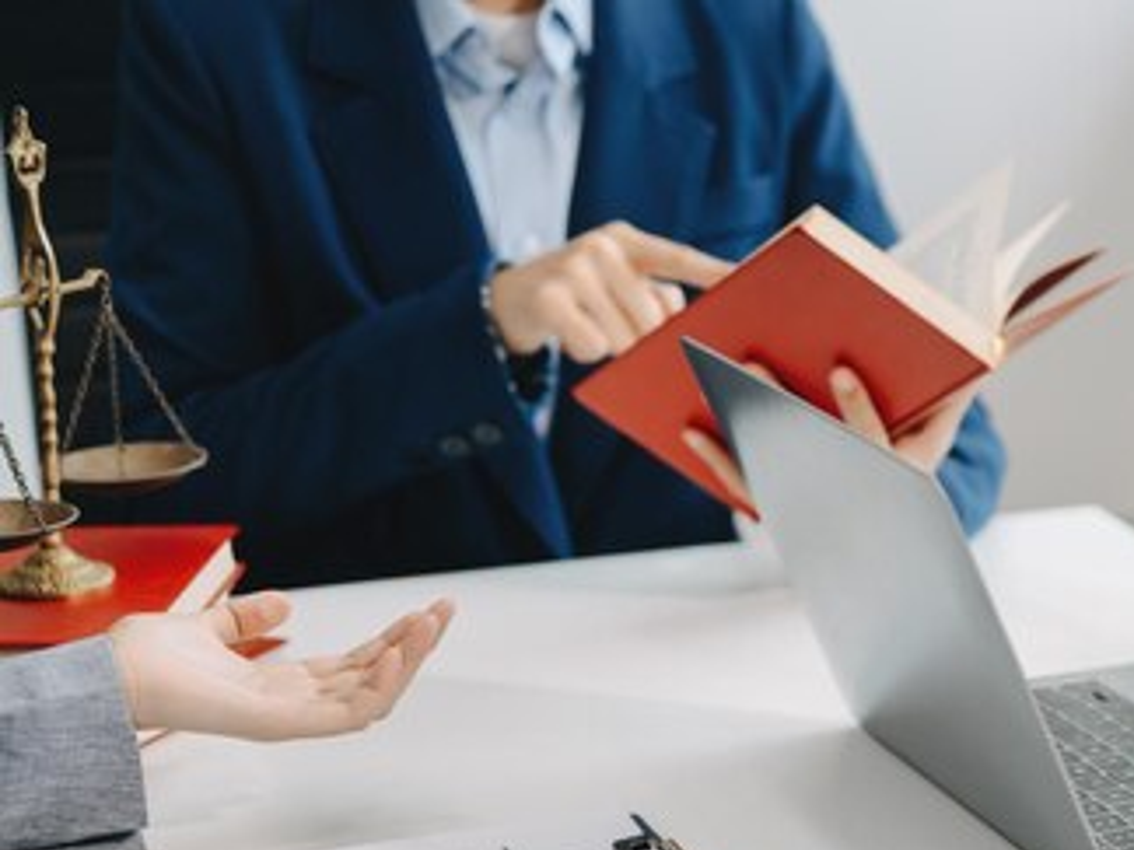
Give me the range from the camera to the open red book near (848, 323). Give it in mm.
The camera is 1648 mm from the open red book near (848, 323).
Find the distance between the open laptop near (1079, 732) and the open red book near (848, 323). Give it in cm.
Around 20.1 cm.
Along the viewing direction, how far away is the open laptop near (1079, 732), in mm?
Its depth is about 1623 mm.
